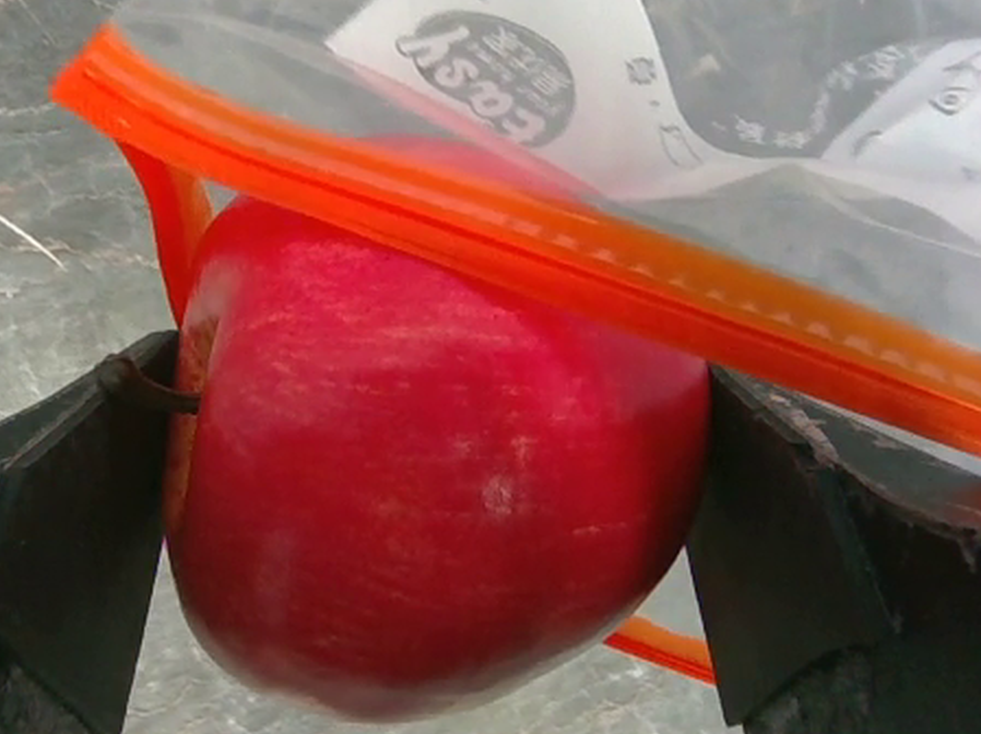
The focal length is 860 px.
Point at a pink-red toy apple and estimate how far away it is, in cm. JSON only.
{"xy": [424, 462], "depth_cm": 9.7}
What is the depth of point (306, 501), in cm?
9.6
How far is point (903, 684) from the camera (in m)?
0.074
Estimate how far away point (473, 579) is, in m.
0.095
